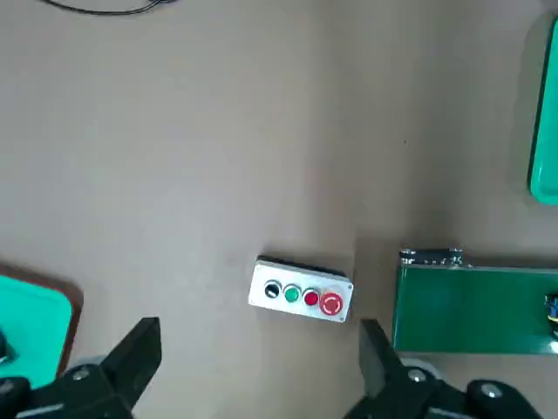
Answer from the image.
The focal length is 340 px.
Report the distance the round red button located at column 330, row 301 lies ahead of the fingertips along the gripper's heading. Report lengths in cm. 38 centimeters
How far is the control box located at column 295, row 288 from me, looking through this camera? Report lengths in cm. 56 centimeters
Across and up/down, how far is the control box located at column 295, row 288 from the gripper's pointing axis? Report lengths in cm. right 3 centimeters, down 12 centimeters
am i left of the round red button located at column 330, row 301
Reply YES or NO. YES
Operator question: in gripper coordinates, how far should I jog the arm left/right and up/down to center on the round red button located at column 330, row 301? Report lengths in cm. right 8 centimeters, down 14 centimeters
